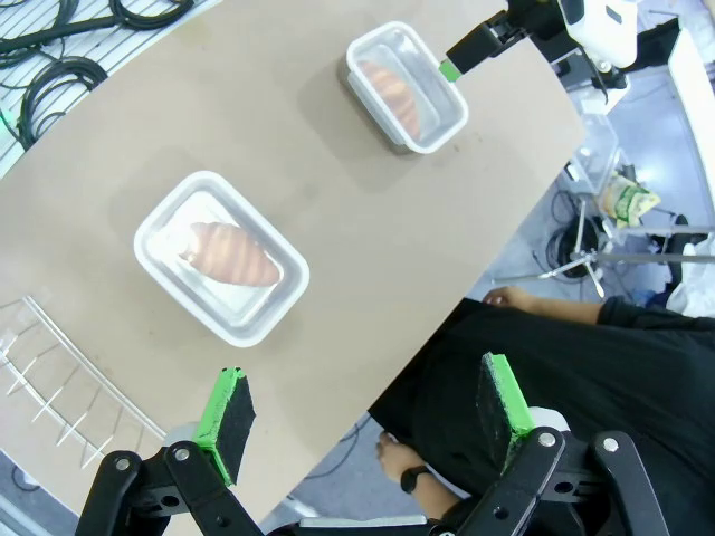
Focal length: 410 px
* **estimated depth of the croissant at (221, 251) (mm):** 450
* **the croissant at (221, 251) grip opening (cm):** 7
